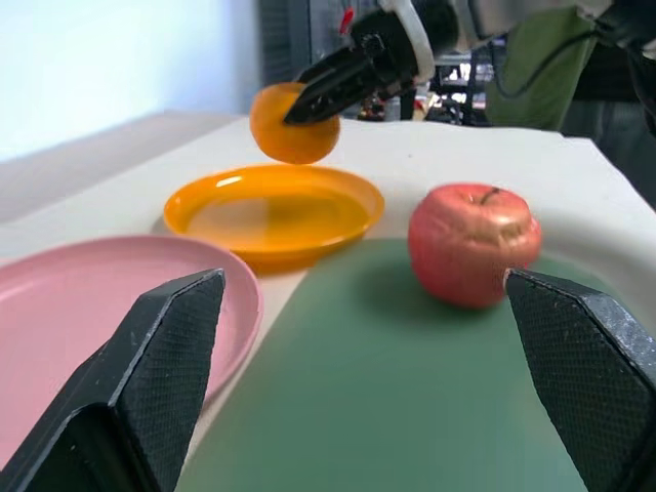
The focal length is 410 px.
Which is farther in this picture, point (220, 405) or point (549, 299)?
point (220, 405)

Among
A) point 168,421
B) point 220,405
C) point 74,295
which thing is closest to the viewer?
point 168,421

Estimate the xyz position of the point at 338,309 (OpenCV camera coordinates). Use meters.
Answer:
(0.007, 0.042, 0.281)

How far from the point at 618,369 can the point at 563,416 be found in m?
0.020

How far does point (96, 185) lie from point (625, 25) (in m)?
0.545

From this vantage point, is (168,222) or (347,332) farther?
(168,222)

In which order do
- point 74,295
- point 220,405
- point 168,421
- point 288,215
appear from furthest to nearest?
1. point 288,215
2. point 74,295
3. point 220,405
4. point 168,421

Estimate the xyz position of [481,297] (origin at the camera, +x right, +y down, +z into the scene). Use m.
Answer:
(0.092, 0.030, 0.244)

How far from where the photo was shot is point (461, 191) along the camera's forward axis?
254 mm

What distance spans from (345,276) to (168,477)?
0.813 ft

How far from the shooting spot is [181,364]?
0.075 m

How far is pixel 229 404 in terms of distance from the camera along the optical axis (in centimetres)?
21.2

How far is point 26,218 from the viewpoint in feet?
1.366

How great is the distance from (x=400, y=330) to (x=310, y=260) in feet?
0.296

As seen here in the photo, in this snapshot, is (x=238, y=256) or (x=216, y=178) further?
(x=216, y=178)

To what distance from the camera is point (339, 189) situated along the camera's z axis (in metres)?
0.443

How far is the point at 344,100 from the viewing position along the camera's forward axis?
297mm

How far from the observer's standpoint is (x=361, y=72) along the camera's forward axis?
0.283 m

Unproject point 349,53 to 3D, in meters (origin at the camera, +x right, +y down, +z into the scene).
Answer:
(0.015, -0.139, 0.287)

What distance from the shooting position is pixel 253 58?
1.017 meters

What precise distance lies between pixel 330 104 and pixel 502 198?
0.140 m

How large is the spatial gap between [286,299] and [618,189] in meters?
0.403

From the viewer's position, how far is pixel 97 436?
0.185 feet
